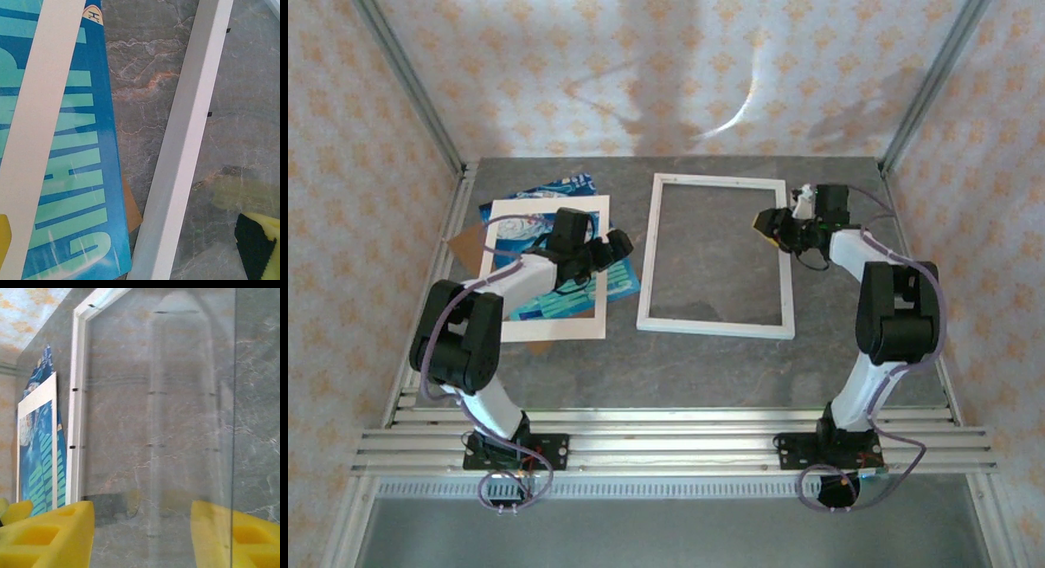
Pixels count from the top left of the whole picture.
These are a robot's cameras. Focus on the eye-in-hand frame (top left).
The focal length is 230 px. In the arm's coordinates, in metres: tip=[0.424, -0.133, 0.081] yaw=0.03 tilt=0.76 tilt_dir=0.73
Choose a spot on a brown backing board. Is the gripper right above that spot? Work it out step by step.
Brown backing board: at (133, 214)
Where the gripper would land: (63, 196)
Offset right in the image ≈ 0.057 m
Offset up in the image ≈ -0.022 m
Image right, in the arm's axes = (cos(yaw), sin(yaw)) = (cos(0.03), sin(0.03)) = (1.000, 0.030)
Image up, in the arm's axes = (-sin(yaw), cos(yaw)) = (-0.030, 1.000)
Move = offset right * image right + offset up * image up = 0.057 * (1.000, 0.030) + (-0.022) * (-0.030, 1.000) = (0.058, -0.020) m
Goal = tip + move = (0.424, -0.133) + (0.058, -0.020) = (0.482, -0.153) m
Distance to move = sqrt(0.058^2 + (-0.020)^2) = 0.061 m
Lined up (within 0.02 m)? 0.061 >= 0.02, so no
